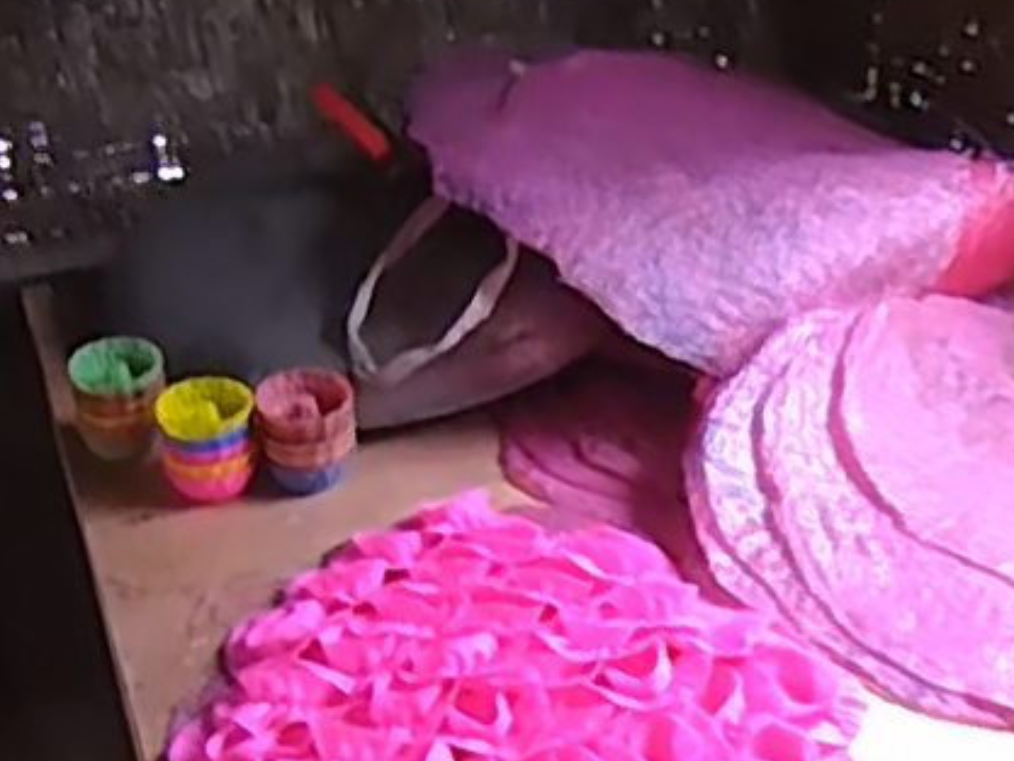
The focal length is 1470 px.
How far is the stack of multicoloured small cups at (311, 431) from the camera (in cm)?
96.5
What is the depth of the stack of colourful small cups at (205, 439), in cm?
95.5
